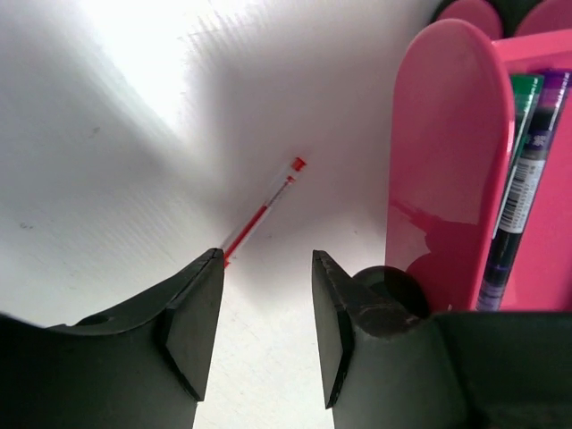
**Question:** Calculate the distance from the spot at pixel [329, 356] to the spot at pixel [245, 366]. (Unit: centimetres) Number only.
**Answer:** 22.3

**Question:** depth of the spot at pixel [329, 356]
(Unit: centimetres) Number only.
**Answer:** 10.2

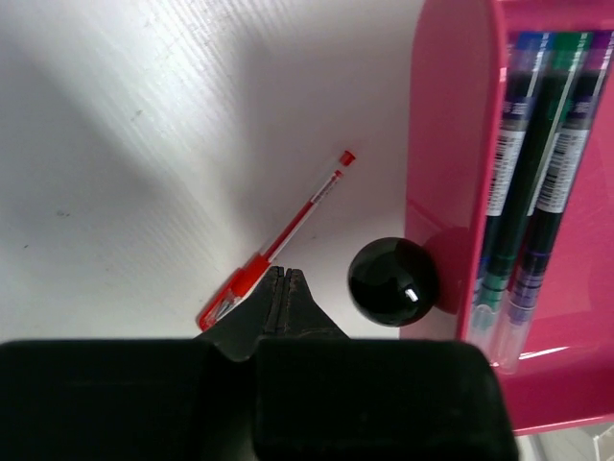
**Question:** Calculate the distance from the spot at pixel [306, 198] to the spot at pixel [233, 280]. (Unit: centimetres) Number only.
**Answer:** 7.0

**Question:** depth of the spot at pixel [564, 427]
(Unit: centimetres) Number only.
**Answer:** 16.5

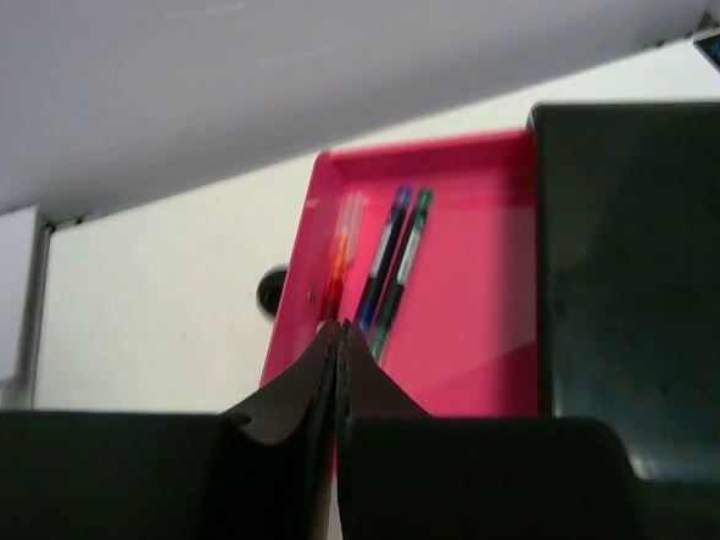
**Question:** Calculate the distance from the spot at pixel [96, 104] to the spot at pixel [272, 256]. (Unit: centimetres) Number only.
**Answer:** 20.7

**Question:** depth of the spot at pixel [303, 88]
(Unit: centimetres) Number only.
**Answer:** 46.1

